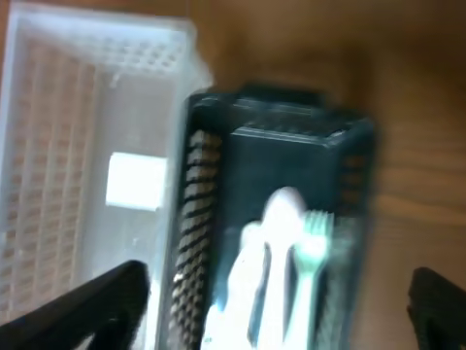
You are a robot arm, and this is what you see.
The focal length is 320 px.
**Question:** Estimate the straight-line distance from the gripper tips to the black basket seen at 269,136.
[A] 639 millimetres
[B] 197 millimetres
[C] 1150 millimetres
[D] 355 millimetres
**Answer:** [B]

